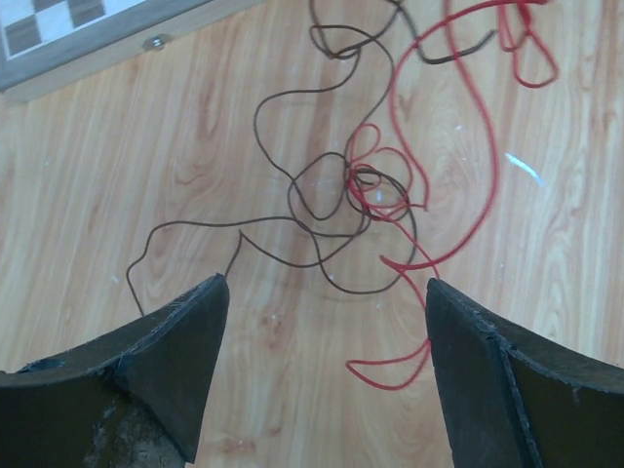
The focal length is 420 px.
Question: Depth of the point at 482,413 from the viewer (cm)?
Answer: 9.4 centimetres.

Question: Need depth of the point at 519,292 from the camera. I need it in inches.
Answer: 11.2 inches.

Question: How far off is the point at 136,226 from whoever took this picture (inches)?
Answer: 13.7 inches.

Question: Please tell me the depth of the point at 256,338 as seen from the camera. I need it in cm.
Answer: 31.4 centimetres.

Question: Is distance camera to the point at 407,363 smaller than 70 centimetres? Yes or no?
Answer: Yes.

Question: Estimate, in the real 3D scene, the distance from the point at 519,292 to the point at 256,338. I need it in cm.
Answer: 19.0 centimetres.

